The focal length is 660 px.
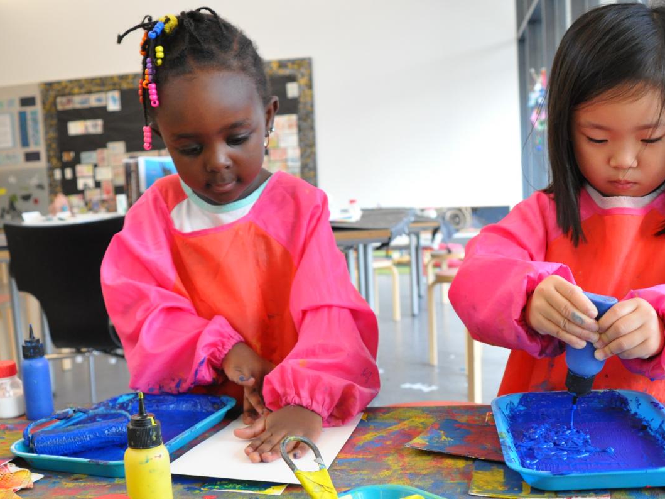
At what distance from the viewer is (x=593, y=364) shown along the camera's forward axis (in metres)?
0.82

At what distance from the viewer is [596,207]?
3.58 feet

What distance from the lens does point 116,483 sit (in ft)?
2.66

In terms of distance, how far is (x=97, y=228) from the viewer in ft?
8.05

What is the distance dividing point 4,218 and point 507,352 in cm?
587

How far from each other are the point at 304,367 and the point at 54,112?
7.02m

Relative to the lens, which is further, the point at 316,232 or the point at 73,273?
the point at 73,273

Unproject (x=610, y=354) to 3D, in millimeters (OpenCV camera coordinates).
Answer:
(350, 131, 812)

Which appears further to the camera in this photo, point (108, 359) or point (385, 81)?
point (385, 81)

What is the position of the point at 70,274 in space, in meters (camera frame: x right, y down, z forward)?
(-1.00, 0.09, 2.53)

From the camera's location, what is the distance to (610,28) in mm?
961

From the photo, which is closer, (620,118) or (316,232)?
(620,118)

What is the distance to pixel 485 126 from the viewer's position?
21.3 ft

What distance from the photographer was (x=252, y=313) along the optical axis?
3.98 feet

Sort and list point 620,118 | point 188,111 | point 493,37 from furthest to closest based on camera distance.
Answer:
point 493,37, point 188,111, point 620,118

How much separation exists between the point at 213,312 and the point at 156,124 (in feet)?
1.16

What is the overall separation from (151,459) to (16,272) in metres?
2.24

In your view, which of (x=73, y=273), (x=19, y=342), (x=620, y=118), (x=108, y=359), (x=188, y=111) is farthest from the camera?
(x=108, y=359)

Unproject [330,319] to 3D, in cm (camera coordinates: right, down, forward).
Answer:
(0, 12, 109)

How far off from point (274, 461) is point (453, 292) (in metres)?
0.38

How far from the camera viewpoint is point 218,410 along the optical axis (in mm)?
1036

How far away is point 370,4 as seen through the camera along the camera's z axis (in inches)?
259

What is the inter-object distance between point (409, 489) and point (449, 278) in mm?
2696
